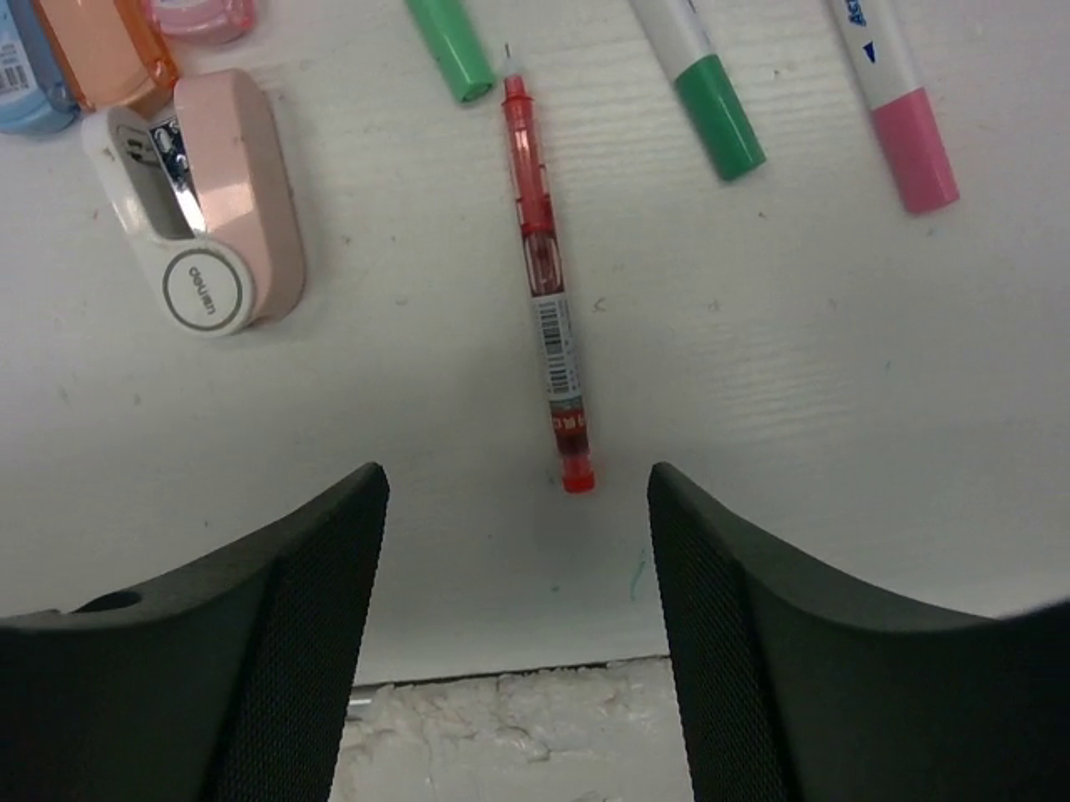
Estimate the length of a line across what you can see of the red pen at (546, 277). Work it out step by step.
Actual size ~ 12.3 cm
Edge pixels: (509, 52), (582, 492)
Size in the image = sqrt((582 - 509)**2 + (492 - 52)**2) = 446 px
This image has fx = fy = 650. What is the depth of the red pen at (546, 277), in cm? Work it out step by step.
Depth = focal length * actual size / size in the image = 650 * 12.3 / 446 = 17.9 cm
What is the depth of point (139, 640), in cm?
6.1
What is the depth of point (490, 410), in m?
0.194
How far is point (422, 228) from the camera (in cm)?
18.5
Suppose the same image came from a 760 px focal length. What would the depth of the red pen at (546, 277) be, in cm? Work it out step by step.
Depth = focal length * actual size / size in the image = 760 * 12.3 / 446 = 21.0 cm
